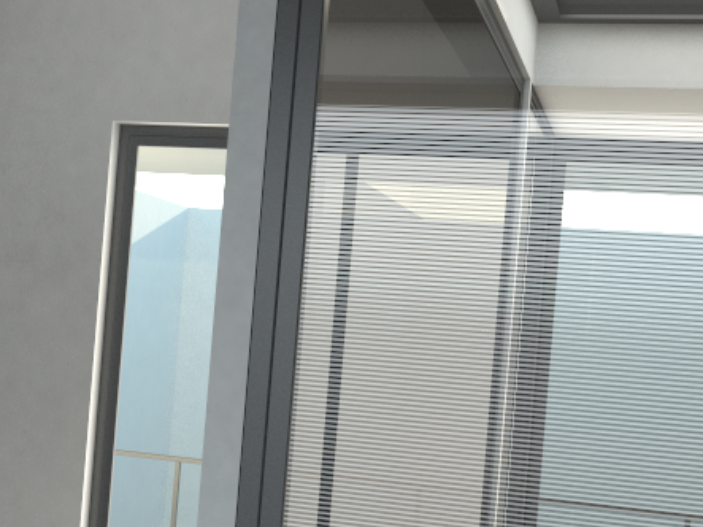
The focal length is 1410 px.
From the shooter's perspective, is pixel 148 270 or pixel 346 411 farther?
pixel 148 270

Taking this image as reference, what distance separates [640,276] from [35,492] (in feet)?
17.7

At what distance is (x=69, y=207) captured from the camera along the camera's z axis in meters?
6.70

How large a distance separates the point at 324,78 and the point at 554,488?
1.87 feet

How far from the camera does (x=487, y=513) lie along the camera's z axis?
1694mm

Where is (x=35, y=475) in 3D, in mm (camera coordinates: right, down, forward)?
(-1519, 1022, 6639)

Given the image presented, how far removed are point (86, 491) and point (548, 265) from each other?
5264mm

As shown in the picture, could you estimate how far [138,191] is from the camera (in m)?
6.74

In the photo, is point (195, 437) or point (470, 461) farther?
point (195, 437)

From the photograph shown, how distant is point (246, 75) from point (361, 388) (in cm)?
42

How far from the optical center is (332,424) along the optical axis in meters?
1.74

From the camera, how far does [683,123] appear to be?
5.51ft

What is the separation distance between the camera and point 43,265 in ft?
22.0

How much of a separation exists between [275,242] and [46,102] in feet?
17.2

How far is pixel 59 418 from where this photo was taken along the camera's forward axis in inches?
261

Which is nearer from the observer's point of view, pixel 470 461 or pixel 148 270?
pixel 470 461

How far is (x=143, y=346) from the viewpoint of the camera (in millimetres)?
6681

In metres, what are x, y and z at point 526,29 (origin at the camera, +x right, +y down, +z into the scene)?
(0.20, -0.28, 1.72)

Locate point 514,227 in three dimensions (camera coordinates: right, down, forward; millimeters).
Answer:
(191, -41, 1710)

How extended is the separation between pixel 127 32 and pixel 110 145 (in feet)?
1.78

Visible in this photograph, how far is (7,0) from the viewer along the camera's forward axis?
684 cm
